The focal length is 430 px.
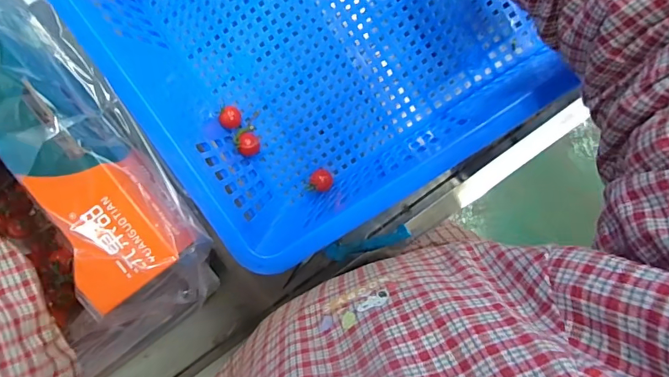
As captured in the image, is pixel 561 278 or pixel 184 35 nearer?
pixel 561 278

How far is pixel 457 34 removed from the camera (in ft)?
1.592

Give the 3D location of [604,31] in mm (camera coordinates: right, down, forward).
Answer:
(156, -91, 251)

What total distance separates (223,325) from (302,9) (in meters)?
0.410

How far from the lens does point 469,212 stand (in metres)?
1.330

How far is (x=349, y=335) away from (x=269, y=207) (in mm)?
265

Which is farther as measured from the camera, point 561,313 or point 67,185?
point 67,185

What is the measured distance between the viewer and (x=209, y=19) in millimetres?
496

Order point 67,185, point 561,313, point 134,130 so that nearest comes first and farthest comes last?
point 561,313
point 67,185
point 134,130

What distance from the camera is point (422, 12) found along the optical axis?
0.485 m

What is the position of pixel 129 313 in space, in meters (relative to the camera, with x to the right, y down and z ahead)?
(-0.178, 0.108, 0.366)

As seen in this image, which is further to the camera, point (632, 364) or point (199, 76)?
point (199, 76)

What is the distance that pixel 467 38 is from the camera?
0.485m

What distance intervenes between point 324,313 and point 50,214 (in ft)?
0.765

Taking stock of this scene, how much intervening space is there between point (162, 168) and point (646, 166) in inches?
13.60

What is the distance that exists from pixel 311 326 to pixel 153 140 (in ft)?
0.715

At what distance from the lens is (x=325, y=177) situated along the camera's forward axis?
502 mm

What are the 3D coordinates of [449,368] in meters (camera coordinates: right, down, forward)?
(0.053, 0.083, 0.200)

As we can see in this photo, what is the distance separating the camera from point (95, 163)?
330 millimetres

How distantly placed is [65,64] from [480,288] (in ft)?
1.234

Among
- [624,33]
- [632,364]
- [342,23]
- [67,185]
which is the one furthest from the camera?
[342,23]

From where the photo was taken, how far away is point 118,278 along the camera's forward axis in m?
0.340

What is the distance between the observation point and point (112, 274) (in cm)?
34.0
